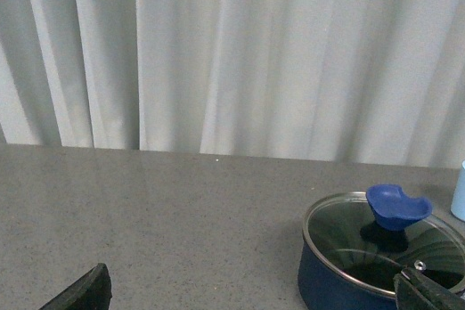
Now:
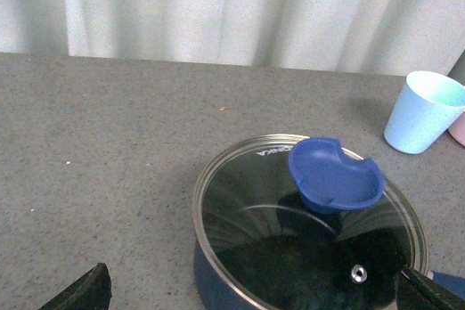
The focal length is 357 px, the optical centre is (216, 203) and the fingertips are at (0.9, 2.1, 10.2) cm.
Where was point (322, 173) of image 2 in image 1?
[388, 203]
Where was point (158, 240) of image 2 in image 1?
[270, 266]
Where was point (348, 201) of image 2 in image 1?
[406, 216]
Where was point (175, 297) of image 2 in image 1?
[285, 301]
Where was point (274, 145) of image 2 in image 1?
[356, 198]
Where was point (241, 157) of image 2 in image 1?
[332, 204]
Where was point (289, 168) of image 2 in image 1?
[367, 205]
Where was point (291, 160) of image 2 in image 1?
[367, 197]
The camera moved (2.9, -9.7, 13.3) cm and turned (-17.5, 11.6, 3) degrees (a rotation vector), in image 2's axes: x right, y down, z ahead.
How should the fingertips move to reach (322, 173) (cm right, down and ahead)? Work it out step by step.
In image 1: (388, 203)
Lens distortion: small
Without the rotation = (388, 203) rotated by (17.5, -11.6, -3) degrees = (308, 87)
Shift in y = 87 - 173 = -86 px
Pixels from centre = 87 - 203 = -116 px
Depth = (focal length * move down - pixels from centre * move ahead) / shift = (357 * (-9.7) - (-116) * 13.3) / (-86) = (-3462.9 - (-1542.8)) / (-86) = -1920.1 / (-86) = 22.3 cm
Right of the camera = (x - centre x) * depth / focal length = (322 - 216) * 22.3 / 357 = 6.6 cm
Down from the camera = (y - centre y) * depth / focal length = (173 - 203) * 22.3 / 357 = -1.9 cm
Offset = (right, down, depth) - fingertips = (6.6, -1.9, 22.3) - (0.9, 2.1, 10.2) = (5.7, -4.0, 12.1) cm
Would the fingertips close on that exact spot? no
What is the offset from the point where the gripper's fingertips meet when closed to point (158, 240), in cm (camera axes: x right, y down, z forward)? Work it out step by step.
In image 1: (270, 266)
Lens distortion: small
Without the rotation = (270, 266) rotated by (17.5, -11.6, -3) degrees = (197, 155)
Shift in y = 155 - 240 = -85 px
Pixels from centre = 155 - 203 = -48 px
Depth = (focal length * move down - pixels from centre * move ahead) / shift = (357 * (-9.7) - (-48) * 13.3) / (-85) = (-3462.9 - (-638.4)) / (-85) = -2824.5 / (-85) = 33.2 cm
Right of the camera = (x - centre x) * depth / focal length = (158 - 216) * 33.2 / 357 = -5.4 cm
Down from the camera = (y - centre y) * depth / focal length = (240 - 203) * 33.2 / 357 = 3.4 cm
Offset = (right, down, depth) - fingertips = (-5.4, 3.4, 33.2) - (0.9, 2.1, 10.2) = (-6.3, 1.3, 23.0) cm
Would the fingertips close on that exact spot? no
